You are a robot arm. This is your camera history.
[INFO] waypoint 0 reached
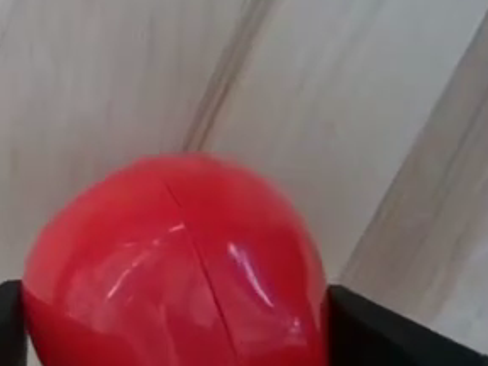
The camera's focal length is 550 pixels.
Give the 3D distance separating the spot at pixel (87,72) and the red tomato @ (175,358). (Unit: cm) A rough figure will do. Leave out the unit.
7
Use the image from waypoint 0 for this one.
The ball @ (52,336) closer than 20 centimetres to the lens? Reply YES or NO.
YES
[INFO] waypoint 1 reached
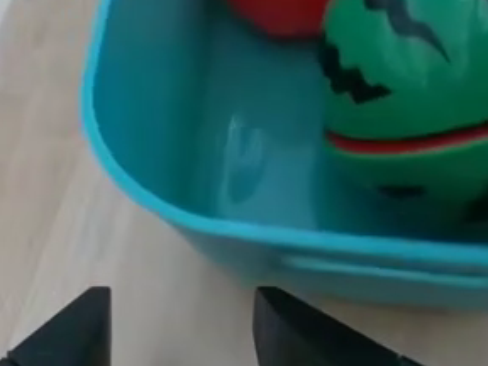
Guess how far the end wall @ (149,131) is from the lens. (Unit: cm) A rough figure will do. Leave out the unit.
12
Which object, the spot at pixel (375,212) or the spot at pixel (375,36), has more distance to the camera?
spot at pixel (375,212)
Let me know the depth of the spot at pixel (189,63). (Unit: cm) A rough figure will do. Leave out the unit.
15
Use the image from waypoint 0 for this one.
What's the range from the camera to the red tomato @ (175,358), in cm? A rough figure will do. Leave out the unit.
8
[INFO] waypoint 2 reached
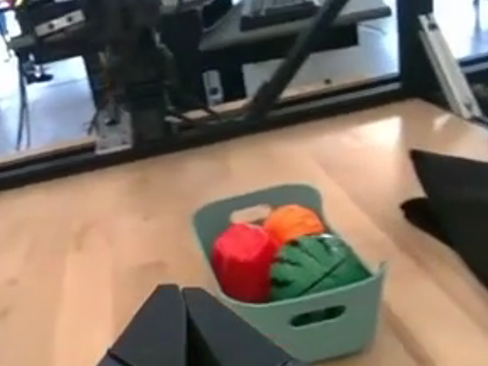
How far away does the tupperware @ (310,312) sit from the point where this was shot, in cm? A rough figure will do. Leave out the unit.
35
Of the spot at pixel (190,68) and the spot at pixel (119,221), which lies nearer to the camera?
spot at pixel (119,221)
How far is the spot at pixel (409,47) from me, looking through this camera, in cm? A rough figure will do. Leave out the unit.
80
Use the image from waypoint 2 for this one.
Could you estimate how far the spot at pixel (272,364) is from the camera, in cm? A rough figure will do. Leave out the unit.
7
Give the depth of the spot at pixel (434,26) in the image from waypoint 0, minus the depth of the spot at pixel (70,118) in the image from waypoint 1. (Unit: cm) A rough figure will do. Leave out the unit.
-4
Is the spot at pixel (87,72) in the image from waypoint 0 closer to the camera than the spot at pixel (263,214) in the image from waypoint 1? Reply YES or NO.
YES
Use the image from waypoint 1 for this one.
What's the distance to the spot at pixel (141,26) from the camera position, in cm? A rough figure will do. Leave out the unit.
12
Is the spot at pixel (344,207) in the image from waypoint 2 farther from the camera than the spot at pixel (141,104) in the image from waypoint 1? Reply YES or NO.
YES
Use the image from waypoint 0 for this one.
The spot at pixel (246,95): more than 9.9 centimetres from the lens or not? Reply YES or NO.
YES
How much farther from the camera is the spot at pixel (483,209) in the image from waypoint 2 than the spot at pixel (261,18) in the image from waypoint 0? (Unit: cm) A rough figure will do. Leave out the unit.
34
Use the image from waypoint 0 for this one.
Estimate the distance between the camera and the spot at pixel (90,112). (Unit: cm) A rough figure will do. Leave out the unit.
12
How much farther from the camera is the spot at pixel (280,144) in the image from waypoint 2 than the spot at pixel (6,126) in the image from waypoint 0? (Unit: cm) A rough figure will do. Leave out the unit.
61
